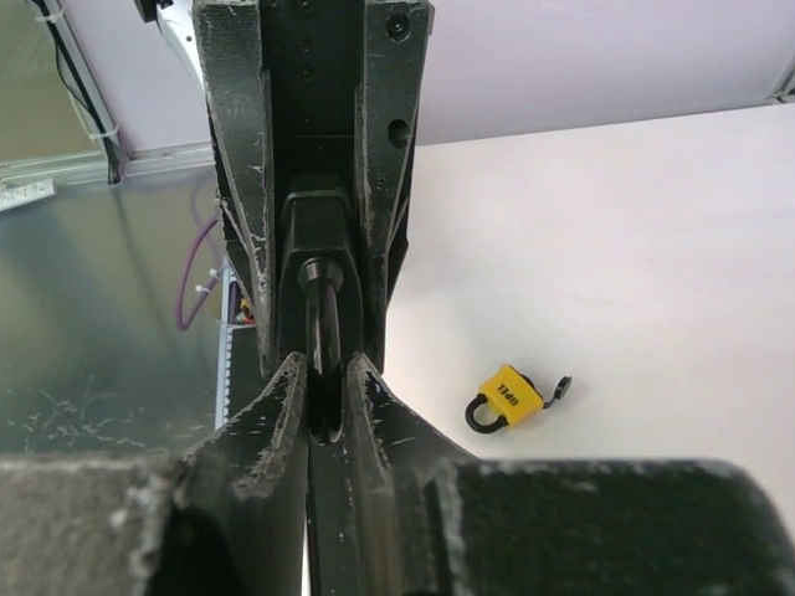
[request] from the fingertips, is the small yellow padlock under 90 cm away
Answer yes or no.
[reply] yes
